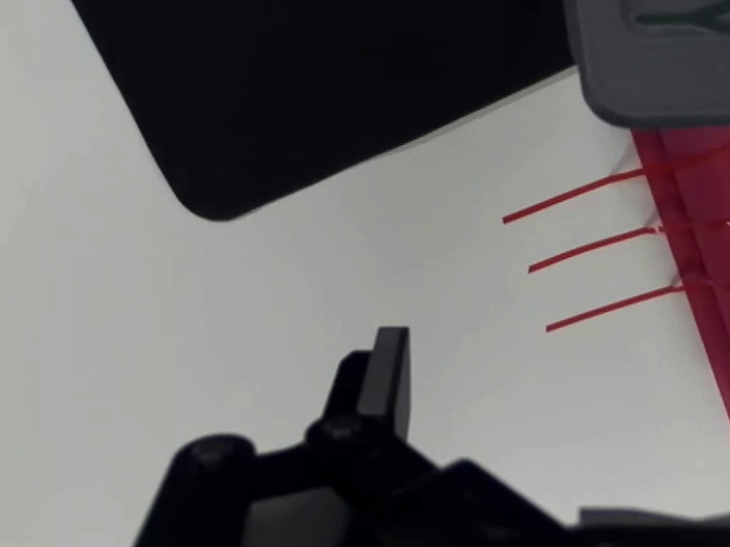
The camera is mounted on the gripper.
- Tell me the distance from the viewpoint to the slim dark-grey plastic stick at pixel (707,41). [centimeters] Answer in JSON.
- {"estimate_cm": 12.3}
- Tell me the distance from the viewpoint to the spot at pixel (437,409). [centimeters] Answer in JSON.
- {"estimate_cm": 31.7}
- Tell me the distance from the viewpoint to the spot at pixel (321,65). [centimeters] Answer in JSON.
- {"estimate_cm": 28.7}
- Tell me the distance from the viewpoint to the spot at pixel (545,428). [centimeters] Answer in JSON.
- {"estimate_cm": 31.8}
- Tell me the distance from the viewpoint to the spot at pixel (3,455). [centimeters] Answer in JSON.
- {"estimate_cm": 32.4}
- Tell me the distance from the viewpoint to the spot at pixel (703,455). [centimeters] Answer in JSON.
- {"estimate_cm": 32.0}
